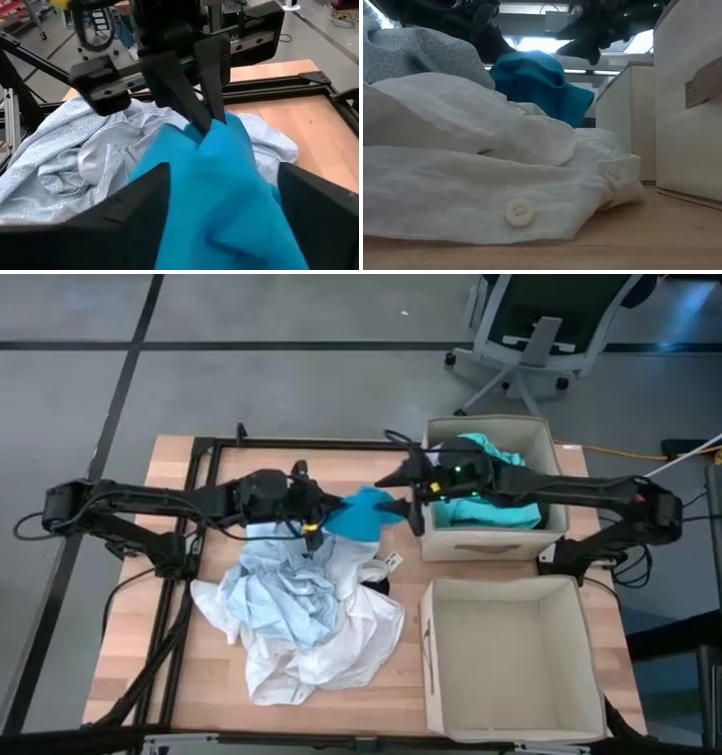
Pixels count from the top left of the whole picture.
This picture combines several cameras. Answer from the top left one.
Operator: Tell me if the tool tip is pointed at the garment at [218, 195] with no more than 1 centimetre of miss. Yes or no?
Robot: no
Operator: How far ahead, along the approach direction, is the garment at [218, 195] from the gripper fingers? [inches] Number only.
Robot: 1.0
